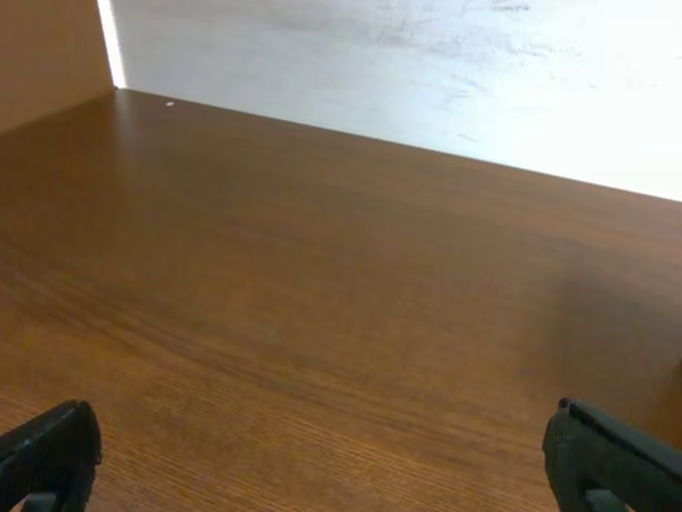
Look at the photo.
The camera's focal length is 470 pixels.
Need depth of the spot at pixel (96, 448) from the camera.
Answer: 3.7 inches.
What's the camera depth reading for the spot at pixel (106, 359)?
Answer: 11.0 inches.
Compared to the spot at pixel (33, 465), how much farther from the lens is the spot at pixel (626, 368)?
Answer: 9.5 inches.
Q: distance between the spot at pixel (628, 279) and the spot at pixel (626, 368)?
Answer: 4.5 inches.
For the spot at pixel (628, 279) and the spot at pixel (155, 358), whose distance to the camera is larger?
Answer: The spot at pixel (628, 279).
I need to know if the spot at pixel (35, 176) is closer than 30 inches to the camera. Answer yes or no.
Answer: Yes.
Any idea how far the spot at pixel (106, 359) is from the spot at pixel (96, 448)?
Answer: 8.2 inches.
